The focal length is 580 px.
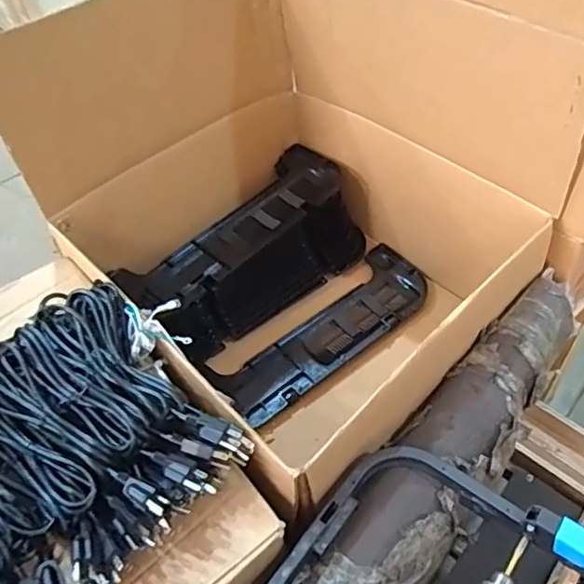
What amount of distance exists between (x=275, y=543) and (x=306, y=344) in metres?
0.460

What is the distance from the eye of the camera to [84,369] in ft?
2.285

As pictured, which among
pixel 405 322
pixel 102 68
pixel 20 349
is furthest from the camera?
pixel 405 322

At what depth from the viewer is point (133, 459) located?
0.637m

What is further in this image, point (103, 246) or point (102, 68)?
point (103, 246)

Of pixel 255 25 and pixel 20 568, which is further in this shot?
pixel 255 25

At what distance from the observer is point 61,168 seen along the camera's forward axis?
2.898ft

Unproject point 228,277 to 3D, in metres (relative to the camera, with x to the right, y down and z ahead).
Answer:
(-0.105, -0.025, 0.991)

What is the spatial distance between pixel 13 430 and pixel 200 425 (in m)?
0.215

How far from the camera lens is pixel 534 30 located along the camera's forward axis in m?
0.682

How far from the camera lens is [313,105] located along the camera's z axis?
3.581 ft

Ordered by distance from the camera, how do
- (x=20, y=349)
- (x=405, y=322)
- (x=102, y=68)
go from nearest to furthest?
(x=20, y=349) < (x=102, y=68) < (x=405, y=322)

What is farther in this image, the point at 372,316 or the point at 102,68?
the point at 372,316

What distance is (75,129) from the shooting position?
0.868m

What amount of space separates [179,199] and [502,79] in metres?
0.583

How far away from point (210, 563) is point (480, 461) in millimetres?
333

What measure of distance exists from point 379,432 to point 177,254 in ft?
1.636

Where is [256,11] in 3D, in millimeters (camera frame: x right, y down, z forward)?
(-56, -458, 943)

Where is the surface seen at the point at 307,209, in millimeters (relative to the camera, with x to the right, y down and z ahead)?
(31, -152, 1055)

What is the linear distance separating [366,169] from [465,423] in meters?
0.570

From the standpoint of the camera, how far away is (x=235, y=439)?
24.84 inches

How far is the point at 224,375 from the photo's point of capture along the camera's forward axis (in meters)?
1.016

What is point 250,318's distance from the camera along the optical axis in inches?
41.06
